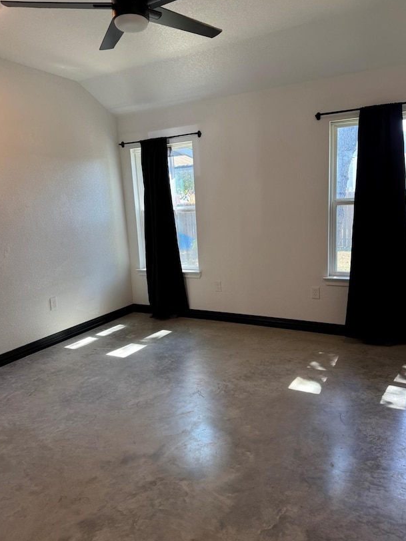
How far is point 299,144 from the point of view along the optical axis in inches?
141

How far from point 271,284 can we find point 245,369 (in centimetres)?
125

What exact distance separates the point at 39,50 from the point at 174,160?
178 centimetres

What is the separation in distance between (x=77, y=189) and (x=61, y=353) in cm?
184

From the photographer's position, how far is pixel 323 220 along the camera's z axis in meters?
3.61

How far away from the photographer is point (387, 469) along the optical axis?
183cm

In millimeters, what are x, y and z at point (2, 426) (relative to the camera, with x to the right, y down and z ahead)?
(-1365, 1063, 2408)

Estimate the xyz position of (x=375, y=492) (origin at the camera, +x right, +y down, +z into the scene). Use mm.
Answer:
(836, 1072, 1696)

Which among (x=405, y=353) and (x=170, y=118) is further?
(x=170, y=118)

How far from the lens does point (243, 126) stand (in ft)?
12.6

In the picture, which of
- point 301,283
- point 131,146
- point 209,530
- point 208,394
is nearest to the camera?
point 209,530

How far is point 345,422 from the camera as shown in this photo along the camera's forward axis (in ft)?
7.34

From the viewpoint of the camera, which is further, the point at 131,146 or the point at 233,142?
the point at 131,146

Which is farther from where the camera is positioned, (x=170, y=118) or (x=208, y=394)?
(x=170, y=118)

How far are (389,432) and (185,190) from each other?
131 inches

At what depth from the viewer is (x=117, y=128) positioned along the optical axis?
183 inches

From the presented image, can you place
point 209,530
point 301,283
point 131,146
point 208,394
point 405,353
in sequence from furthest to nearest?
point 131,146
point 301,283
point 405,353
point 208,394
point 209,530

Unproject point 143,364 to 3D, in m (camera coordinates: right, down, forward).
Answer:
(-0.55, 0.87, 3.25)

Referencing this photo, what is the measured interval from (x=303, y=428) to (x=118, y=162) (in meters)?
3.90

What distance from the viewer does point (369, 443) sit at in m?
2.03

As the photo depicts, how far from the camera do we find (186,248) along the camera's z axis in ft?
14.9

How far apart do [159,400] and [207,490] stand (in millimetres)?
927

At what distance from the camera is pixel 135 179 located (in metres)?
4.72
